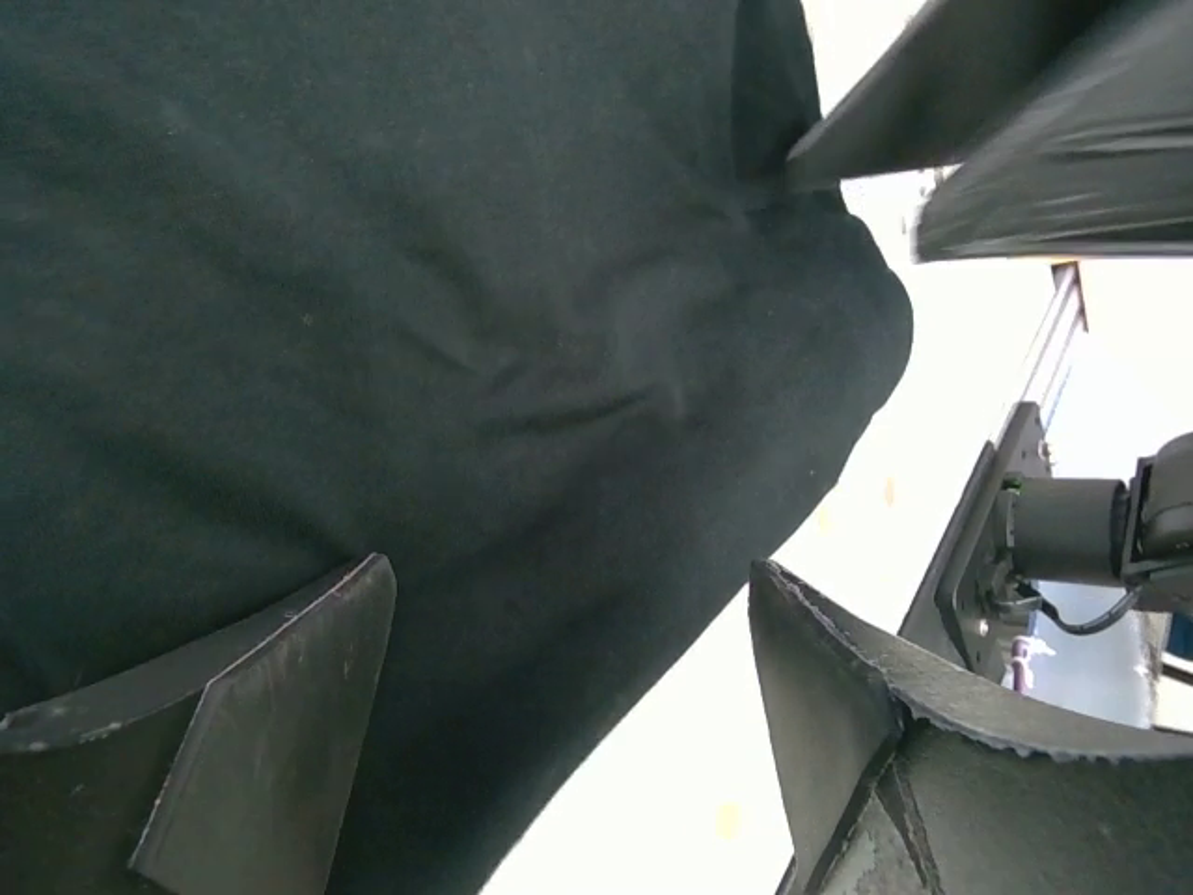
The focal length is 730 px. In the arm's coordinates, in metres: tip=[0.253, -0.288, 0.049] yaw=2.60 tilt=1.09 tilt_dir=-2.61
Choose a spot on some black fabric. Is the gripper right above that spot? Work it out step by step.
Black fabric: at (457, 289)
Going straight down, the gripper lands at: (505, 565)
Error right in the picture ≈ -0.016 m
Error up in the picture ≈ 0.059 m
Picture right, in the arm's axes = (cos(yaw), sin(yaw)) = (cos(2.60), sin(2.60)) = (-0.857, 0.516)
Picture up, in the arm's axes = (-sin(yaw), cos(yaw)) = (-0.516, -0.857)
Move = error right × picture right + error up × picture up = -0.016 × (-0.857, 0.516) + 0.059 × (-0.516, -0.857) = (-0.017, -0.059) m
Target = tip + move = (0.253, -0.288) + (-0.017, -0.059) = (0.236, -0.347) m
Distance to move = √((-0.017)² + (-0.059)²) = 0.061 m
Lined up (within 0.02 m)? 0.061 ≥ 0.02, so no
